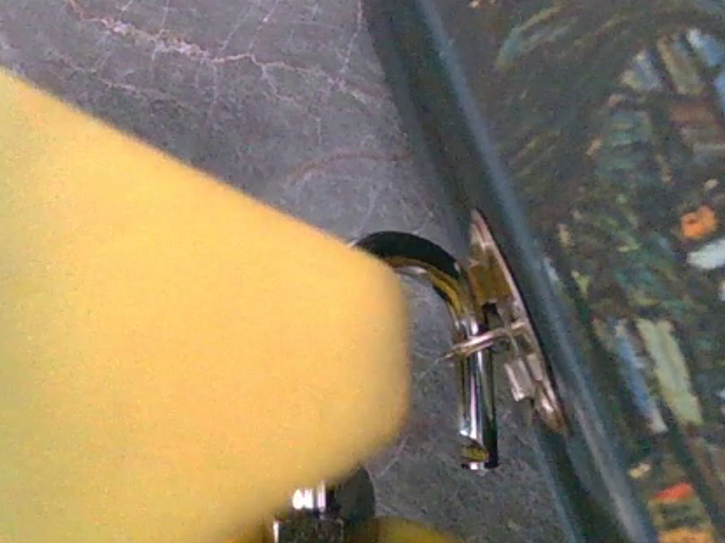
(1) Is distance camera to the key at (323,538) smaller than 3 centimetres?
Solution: nope
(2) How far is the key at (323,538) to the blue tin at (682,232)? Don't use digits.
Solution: five centimetres
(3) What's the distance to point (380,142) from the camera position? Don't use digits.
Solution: fourteen centimetres
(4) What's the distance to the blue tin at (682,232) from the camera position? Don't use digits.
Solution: five centimetres
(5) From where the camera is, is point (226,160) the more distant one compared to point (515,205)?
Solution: yep
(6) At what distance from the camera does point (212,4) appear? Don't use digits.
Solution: fifteen centimetres
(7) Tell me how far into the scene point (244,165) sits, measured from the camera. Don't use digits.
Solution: fourteen centimetres
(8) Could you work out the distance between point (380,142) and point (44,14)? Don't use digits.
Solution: eight centimetres
